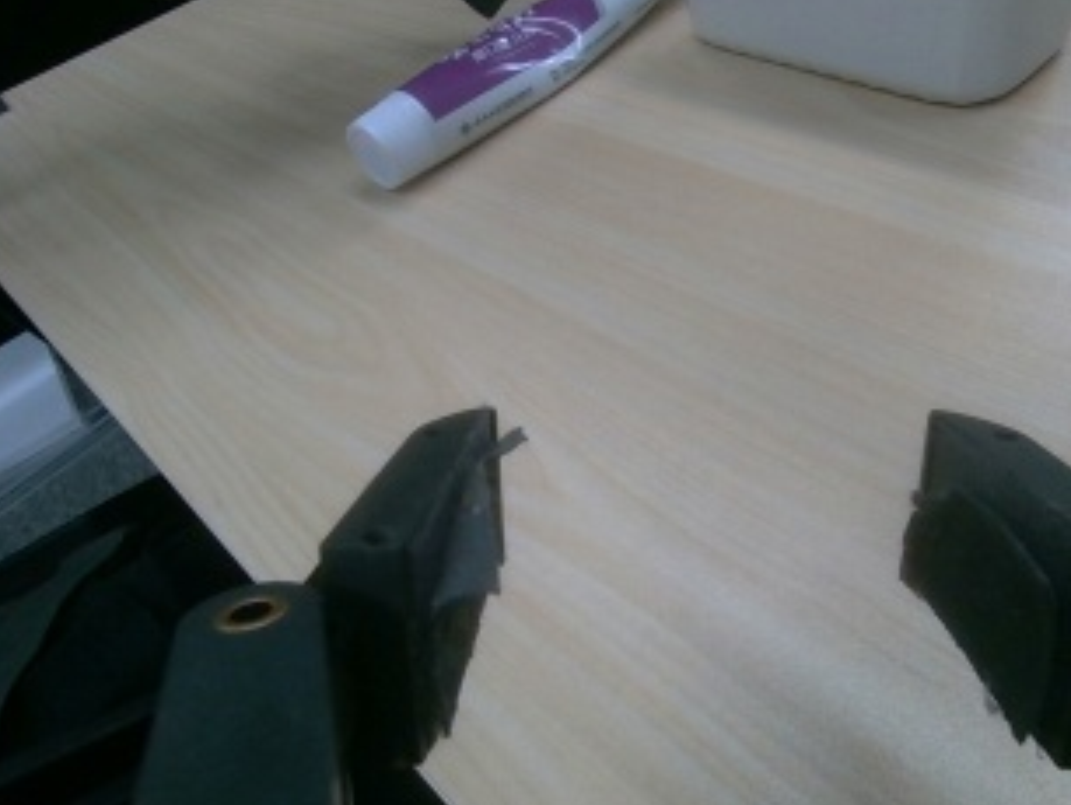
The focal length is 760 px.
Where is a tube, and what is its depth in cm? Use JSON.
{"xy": [540, 47], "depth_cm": 30.6}
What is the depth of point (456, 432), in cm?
9.3
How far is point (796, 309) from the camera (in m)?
0.214
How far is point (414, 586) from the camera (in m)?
0.071
